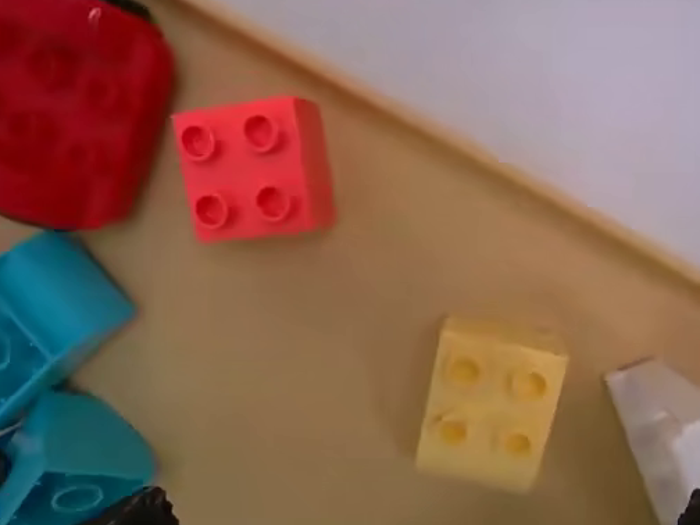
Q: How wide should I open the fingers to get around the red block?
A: about 1.4 in
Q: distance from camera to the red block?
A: about 5.2 in
